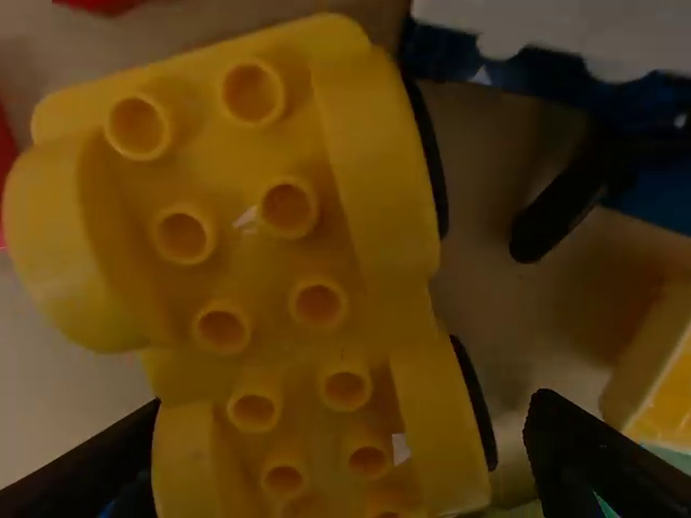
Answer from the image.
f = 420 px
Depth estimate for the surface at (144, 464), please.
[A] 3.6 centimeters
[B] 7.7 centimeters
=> B
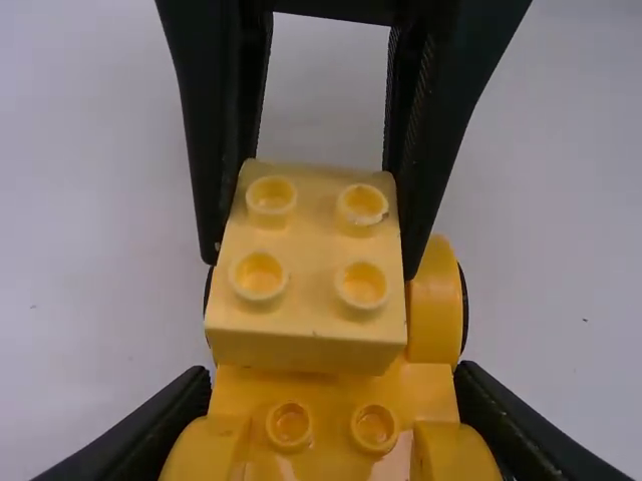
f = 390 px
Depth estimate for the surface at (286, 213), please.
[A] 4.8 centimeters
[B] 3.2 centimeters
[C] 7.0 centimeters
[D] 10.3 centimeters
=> C
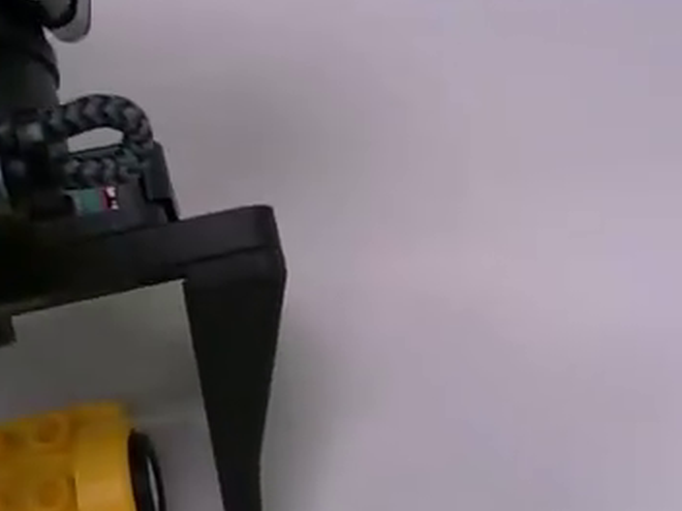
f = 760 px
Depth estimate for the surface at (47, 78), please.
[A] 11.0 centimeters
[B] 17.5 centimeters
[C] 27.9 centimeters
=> B
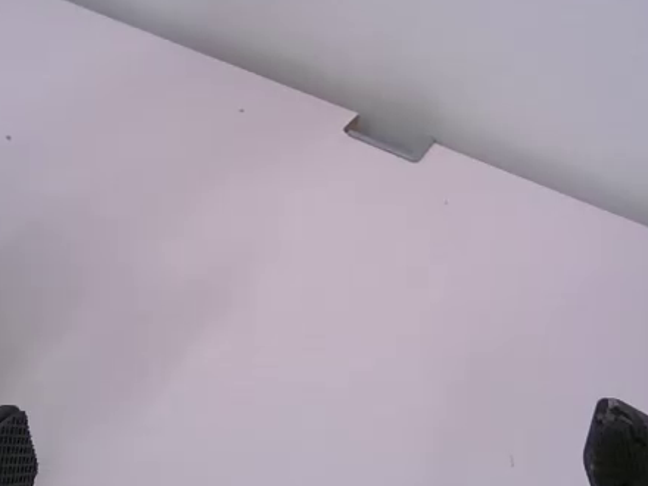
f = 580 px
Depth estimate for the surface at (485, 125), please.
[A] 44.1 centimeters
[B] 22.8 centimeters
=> A
